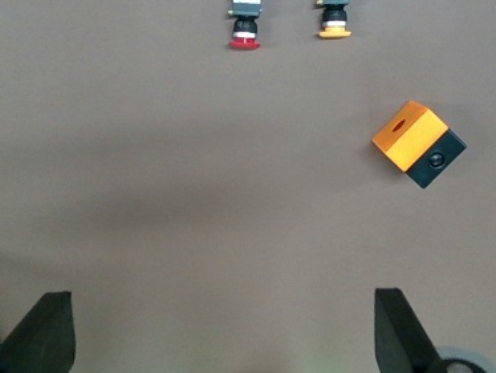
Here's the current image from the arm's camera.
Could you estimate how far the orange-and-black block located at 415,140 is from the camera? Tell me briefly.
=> Close to 0.585 m.
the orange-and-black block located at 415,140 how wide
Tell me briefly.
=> 0.090 m wide.
